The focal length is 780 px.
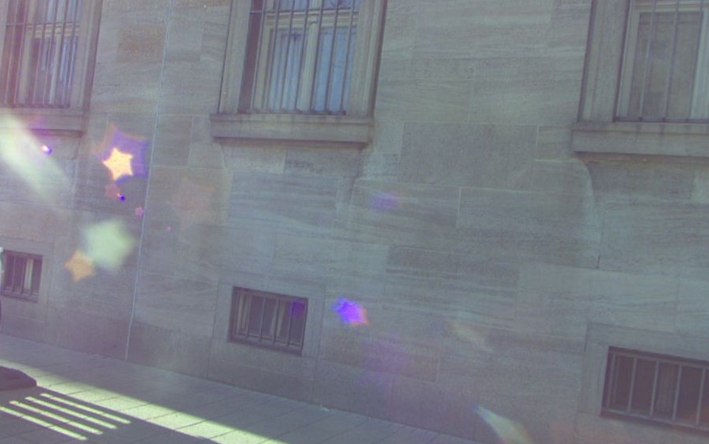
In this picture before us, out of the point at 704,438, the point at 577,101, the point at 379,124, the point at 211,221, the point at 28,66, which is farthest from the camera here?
the point at 28,66

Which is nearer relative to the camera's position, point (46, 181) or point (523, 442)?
point (523, 442)

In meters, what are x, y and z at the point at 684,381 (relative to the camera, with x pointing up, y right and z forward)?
(-1.17, 2.42, 6.46)

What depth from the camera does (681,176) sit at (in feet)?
21.3

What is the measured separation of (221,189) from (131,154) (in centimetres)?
121

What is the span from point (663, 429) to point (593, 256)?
52.6 inches

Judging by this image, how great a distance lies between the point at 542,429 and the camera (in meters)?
6.61

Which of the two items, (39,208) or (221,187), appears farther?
(39,208)

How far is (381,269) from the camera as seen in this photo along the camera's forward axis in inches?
283

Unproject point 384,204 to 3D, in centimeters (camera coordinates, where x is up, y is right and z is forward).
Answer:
(15, 23, 722)

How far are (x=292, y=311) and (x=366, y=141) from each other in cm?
172

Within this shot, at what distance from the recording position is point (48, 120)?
8.56 m

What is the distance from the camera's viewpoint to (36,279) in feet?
28.5

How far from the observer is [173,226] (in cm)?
796

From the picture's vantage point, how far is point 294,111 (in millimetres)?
7964

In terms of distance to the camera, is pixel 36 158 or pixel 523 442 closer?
pixel 523 442

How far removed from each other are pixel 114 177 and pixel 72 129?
78 centimetres

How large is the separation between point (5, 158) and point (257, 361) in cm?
406

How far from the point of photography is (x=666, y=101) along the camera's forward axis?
6.88 metres

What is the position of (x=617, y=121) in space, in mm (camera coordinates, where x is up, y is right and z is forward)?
(743, 1987, 6681)

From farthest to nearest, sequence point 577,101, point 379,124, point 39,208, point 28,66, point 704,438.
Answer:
point 28,66, point 39,208, point 379,124, point 577,101, point 704,438

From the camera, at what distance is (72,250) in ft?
27.5

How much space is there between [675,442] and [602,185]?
1.92m
